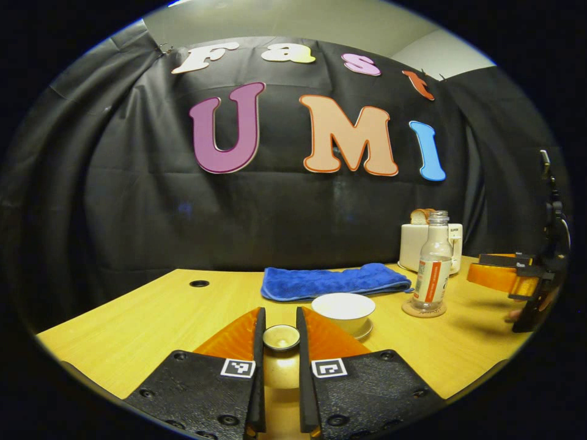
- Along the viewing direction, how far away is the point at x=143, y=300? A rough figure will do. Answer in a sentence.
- The photo places the point at x=143, y=300 at a depth of 28 cm.
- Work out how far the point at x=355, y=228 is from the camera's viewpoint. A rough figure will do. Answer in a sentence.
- The photo places the point at x=355, y=228 at a depth of 59 cm.
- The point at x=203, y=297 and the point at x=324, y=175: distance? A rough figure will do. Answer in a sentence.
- The point at x=203, y=297 and the point at x=324, y=175 sit about 48 cm from each other.
